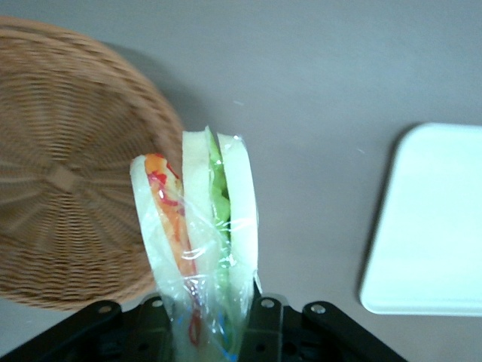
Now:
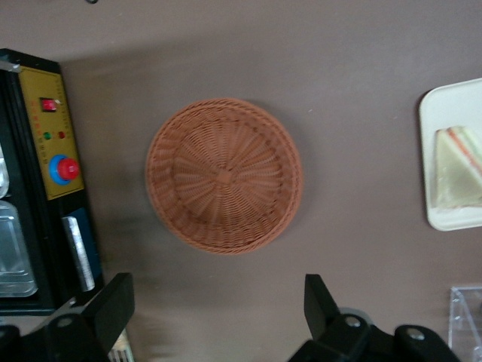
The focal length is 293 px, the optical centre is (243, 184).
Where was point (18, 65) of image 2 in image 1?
out of view
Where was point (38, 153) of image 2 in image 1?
out of view
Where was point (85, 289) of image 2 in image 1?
out of view
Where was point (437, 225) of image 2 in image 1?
[366, 303]
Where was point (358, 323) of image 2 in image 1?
on the gripper
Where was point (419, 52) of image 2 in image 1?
[425, 61]
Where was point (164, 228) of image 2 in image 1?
out of view
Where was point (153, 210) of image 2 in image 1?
out of view
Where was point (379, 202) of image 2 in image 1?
[304, 263]
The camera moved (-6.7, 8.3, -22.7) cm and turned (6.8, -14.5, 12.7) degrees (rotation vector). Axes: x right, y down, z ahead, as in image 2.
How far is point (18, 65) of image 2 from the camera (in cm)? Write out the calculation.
Match in image 1: out of view, so can't triangulate
Depth by eye: about 47.6 cm
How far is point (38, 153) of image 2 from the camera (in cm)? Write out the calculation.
Match in image 1: out of view, so can't triangulate
Depth by eye: about 50.2 cm
